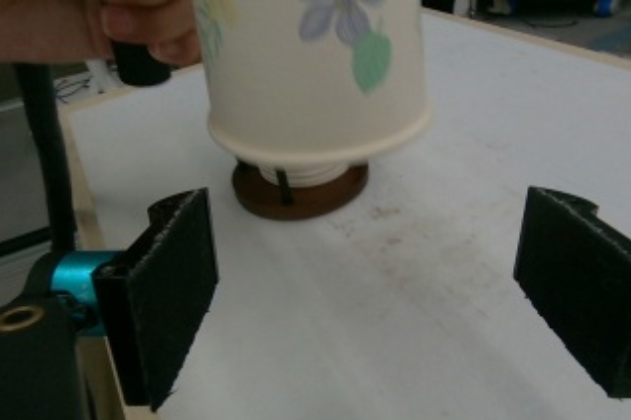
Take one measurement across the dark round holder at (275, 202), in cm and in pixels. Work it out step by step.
Actual size ≈ 9.3 cm
Edge pixels: (233, 188), (356, 194)
Size in the image = √((356 − 233)² + (194 − 188)²) = 123 px
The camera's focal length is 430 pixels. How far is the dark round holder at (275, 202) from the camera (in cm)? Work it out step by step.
Distance from the camera = focal length × actual size ÷ size in the image = 430 × 9.3 ÷ 123 = 32.5 cm
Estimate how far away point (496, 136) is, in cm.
36.6
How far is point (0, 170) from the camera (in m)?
1.688
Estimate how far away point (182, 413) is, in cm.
20.9
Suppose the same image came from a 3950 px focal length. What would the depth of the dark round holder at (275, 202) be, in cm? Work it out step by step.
Distance from the camera = focal length × actual size ÷ size in the image = 3950 × 9.3 ÷ 123 = 298.7 cm
